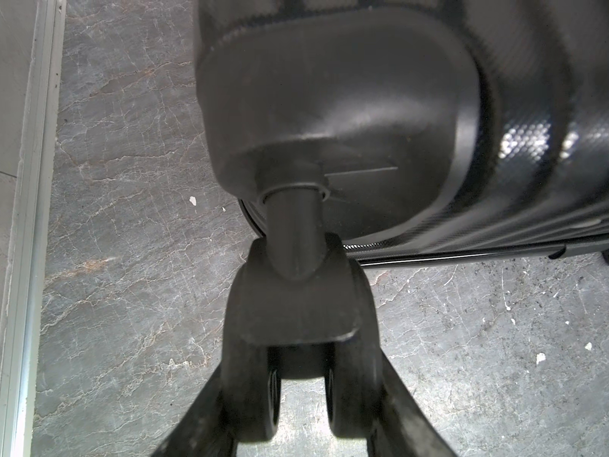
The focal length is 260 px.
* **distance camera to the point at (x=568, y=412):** 250mm
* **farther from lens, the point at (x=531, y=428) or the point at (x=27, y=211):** The point at (x=27, y=211)
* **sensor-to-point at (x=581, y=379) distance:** 255mm
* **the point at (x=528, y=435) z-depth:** 246mm
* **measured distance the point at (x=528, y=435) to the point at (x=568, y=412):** 45mm
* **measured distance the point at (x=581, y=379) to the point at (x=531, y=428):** 68mm
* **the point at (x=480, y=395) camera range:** 251mm
